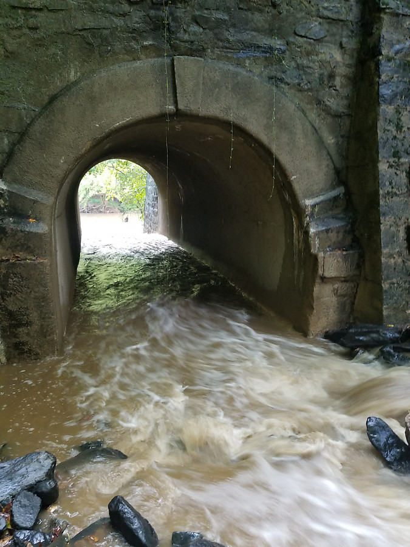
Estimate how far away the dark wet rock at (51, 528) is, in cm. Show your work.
Edges: (30, 538), (68, 538)
True size: about 17.3 cm
Size in the image = 68 - 30 = 38 px
Focal length: about 410 px
Distance from the camera = focal length * true size / size in the image = 410 * 17.3 / 38 = 186.7 cm
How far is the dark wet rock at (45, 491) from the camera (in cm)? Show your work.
Edges: (39, 481), (53, 503)
True size: about 12.8 cm
Size in the image = sqrt((53 - 39)^2 + (503 - 481)^2) = 26 px
Distance from the camera = focal length * true size / size in the image = 410 * 12.8 / 26 = 201.8 cm
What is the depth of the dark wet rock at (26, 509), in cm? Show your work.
Edges: (25, 490), (25, 529)
True size: about 17.9 cm
Size in the image = 529 - 490 = 39 px
Distance from the camera = focal length * true size / size in the image = 410 * 17.9 / 39 = 188.2 cm
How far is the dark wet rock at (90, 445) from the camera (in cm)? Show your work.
Edges: (78, 448), (103, 443)
True size: about 16.0 cm
Size in the image = sqrt((103 - 78)^2 + (448 - 443)^2) = 25 px
Distance from the camera = focal length * true size / size in the image = 410 * 16.0 / 25 = 262.4 cm
